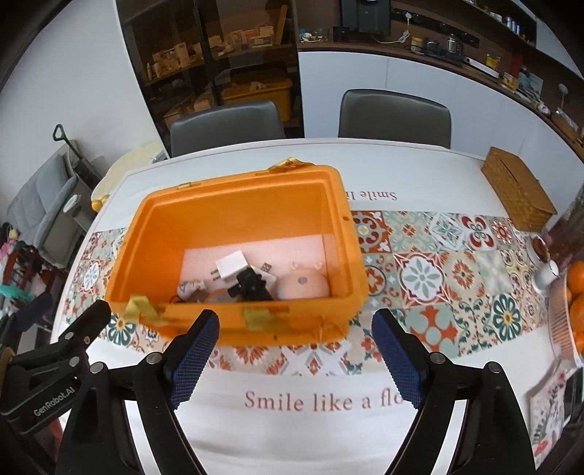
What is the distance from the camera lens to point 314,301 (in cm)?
18.2

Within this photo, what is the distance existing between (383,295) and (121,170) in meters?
1.733

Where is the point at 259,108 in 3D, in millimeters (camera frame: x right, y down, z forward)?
(-104, -417, 554)

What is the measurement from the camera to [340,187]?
255 millimetres

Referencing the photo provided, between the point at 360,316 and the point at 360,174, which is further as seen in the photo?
the point at 360,174

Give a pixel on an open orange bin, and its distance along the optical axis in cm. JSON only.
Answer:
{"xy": [241, 183], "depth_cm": 28.5}

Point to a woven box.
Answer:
(518, 188)

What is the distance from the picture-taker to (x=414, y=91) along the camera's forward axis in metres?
0.757

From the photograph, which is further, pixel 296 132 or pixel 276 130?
pixel 296 132

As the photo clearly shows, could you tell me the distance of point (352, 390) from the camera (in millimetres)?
256

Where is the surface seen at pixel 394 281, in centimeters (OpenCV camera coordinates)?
(15.9, 4.7, 33.8)

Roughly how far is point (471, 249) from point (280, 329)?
0.410 metres

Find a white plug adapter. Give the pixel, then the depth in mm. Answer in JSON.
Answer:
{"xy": [230, 267], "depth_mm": 334}

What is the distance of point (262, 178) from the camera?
0.922 feet

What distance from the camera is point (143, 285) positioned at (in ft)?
0.854

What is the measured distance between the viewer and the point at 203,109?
3.369 feet

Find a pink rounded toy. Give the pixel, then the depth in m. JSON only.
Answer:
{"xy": [301, 285], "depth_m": 0.297}

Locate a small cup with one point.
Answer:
[545,276]

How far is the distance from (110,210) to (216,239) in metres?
0.495

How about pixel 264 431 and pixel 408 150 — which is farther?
pixel 408 150

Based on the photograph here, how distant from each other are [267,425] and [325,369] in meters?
0.114

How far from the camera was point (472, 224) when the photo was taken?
15.20 inches
